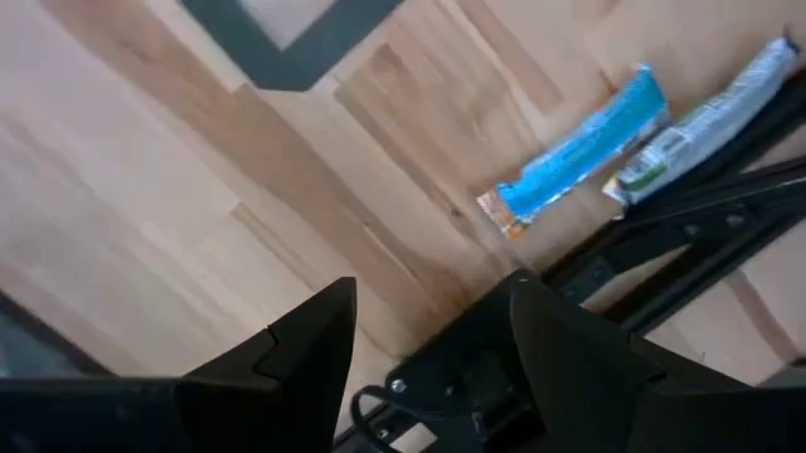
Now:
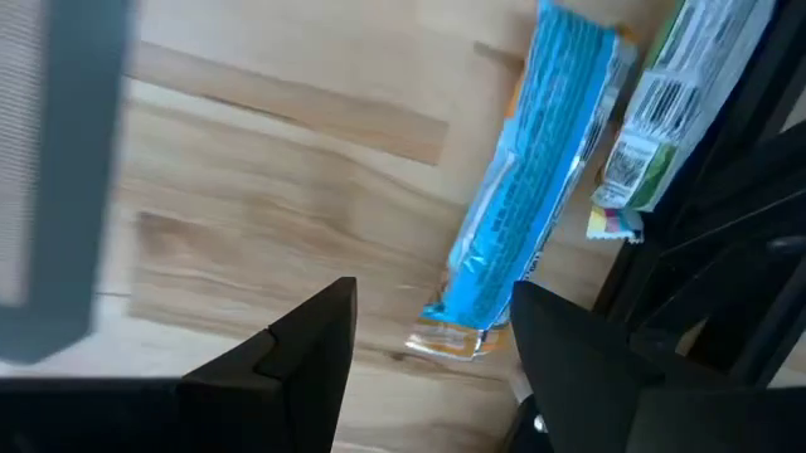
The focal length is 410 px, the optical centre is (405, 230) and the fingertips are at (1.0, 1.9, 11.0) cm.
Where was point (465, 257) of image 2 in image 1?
[539, 166]
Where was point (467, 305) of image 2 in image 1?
[526, 193]
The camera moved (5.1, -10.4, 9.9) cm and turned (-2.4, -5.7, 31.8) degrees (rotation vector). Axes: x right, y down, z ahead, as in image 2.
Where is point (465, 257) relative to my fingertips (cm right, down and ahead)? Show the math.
In image 1: (539, 166)
Lens distortion: small
Without the rotation = (539, 166) rotated by (2.4, 5.7, -31.8) degrees = (523, 71)
Shift in y = 71 - 257 = -186 px
Pixels from centre = 71 - 230 = -159 px
Depth = (focal length * move down - pixels from centre * move ahead) / shift = (410 * (-10.4) - (-159) * 9.9) / (-186) = (-4264 - (-1574.1)) / (-186) = -2689.9 / (-186) = 14.5 cm
Right of the camera = (x - centre x) * depth / focal length = (465 - 405) * 14.5 / 410 = 2.1 cm
Down from the camera = (y - centre y) * depth / focal length = (257 - 230) * 14.5 / 410 = 1.0 cm
Offset = (right, down, depth) - fingertips = (2.1, 1.0, 14.5) - (1.0, 1.9, 11.0) = (1.1, -0.9, 3.5) cm
Between the fingers? no
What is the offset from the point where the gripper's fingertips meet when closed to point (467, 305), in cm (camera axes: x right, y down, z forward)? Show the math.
In image 1: (526, 193)
Lens distortion: small
Without the rotation = (526, 193) rotated by (2.4, 5.7, -31.8) degrees = (526, 103)
Shift in y = 103 - 305 = -202 px
Pixels from centre = 103 - 230 = -127 px
Depth = (focal length * move down - pixels from centre * move ahead) / shift = (410 * (-10.4) - (-127) * 9.9) / (-202) = (-4264 - (-1257.3)) / (-202) = -3006.7 / (-202) = 14.9 cm
Right of the camera = (x - centre x) * depth / focal length = (467 - 405) * 14.9 / 410 = 2.3 cm
Down from the camera = (y - centre y) * depth / focal length = (305 - 230) * 14.9 / 410 = 2.7 cm
Offset = (right, down, depth) - fingertips = (2.3, 2.7, 14.9) - (1.0, 1.9, 11.0) = (1.3, 0.8, 3.9) cm
Between the fingers? no
